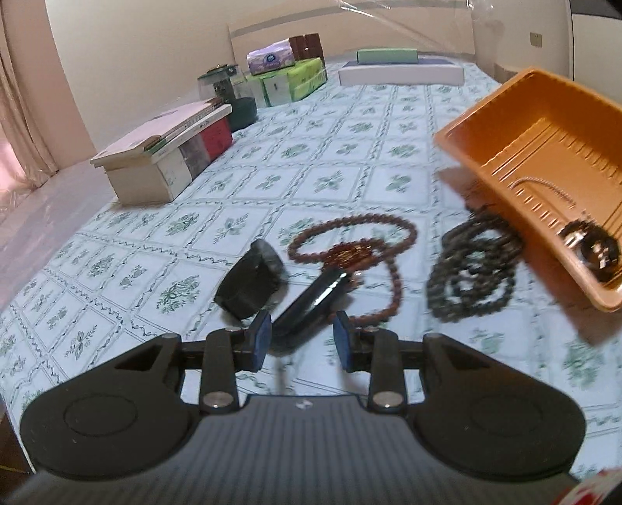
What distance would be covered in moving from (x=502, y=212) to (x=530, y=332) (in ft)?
0.441

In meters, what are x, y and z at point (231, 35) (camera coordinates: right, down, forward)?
(-0.503, -1.465, 1.575)

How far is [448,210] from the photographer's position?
261 mm

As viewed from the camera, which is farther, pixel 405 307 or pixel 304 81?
pixel 304 81

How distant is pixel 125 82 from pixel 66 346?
1320 millimetres

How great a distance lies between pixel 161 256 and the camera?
305 mm

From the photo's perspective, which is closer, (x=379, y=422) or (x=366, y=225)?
(x=379, y=422)

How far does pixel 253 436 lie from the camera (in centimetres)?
4.9

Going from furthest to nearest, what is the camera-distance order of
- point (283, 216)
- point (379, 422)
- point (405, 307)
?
point (283, 216) > point (405, 307) > point (379, 422)

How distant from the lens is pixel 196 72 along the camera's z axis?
1.408 m

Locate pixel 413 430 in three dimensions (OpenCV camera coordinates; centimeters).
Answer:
(2.3, 3.9, 4.9)

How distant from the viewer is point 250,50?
1605 mm

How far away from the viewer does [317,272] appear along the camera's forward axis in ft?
0.783

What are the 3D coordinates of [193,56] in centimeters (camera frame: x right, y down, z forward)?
(-65.2, -112.6, 135.3)

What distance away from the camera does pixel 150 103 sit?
3.854 feet

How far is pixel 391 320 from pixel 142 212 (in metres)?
0.403

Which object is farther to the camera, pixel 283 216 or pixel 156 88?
pixel 156 88

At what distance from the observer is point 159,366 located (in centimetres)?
7.1

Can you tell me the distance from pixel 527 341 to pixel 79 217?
733 millimetres

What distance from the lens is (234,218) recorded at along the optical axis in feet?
1.083

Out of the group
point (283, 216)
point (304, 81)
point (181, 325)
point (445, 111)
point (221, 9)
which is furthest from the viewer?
point (221, 9)

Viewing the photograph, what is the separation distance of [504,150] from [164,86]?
154.6 centimetres

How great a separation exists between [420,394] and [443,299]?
72 millimetres
